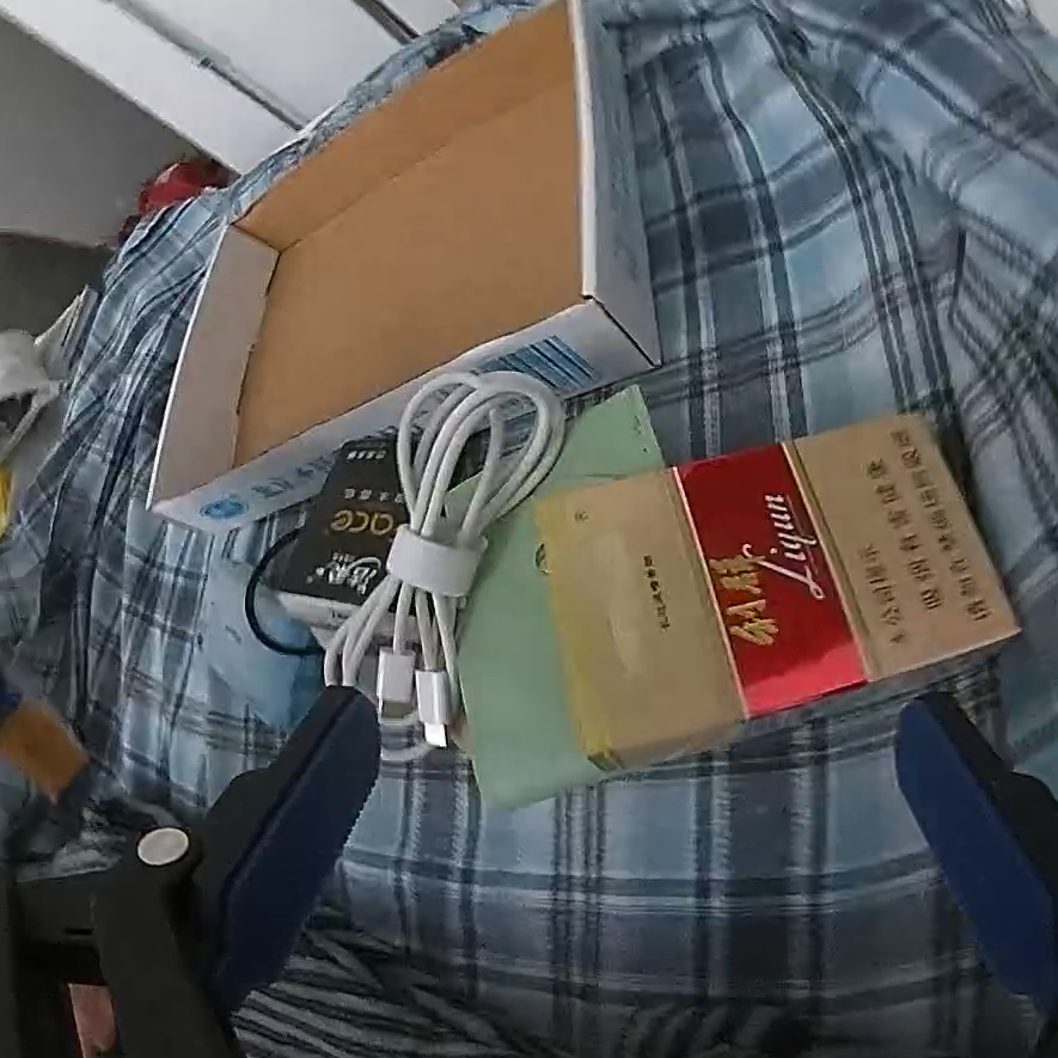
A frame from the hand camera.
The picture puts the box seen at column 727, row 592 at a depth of 145 millimeters.
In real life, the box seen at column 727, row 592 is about 91 millimeters long.
